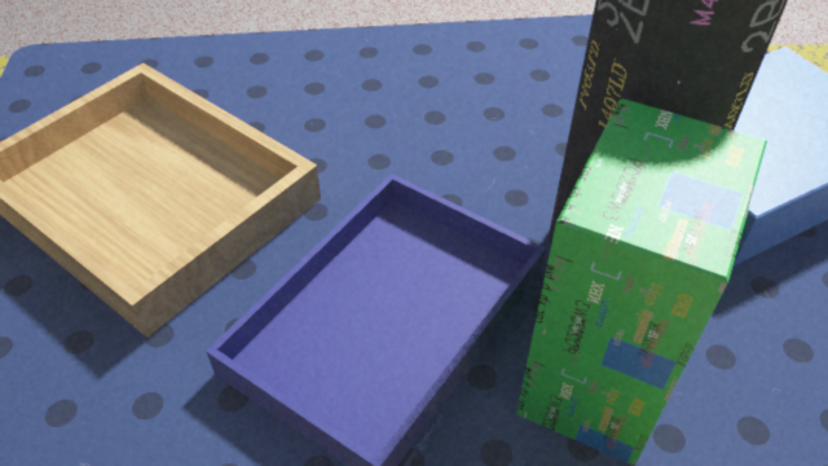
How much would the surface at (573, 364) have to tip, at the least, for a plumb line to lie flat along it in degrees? roughly 0 degrees
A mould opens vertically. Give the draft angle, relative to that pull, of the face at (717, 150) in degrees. roughly 90 degrees
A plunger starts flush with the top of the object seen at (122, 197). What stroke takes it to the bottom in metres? roughly 0.015 m
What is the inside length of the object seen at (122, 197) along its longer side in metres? roughly 0.106 m
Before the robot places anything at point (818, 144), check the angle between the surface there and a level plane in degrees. roughly 0 degrees
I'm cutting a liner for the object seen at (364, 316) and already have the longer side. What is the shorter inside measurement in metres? roughly 0.069 m
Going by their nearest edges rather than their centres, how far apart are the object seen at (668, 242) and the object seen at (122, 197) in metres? roughly 0.116 m
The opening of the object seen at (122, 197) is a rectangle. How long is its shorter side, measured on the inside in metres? roughly 0.083 m
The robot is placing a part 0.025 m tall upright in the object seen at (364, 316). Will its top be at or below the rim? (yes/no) no
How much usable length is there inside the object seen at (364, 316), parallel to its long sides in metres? roughly 0.104 m
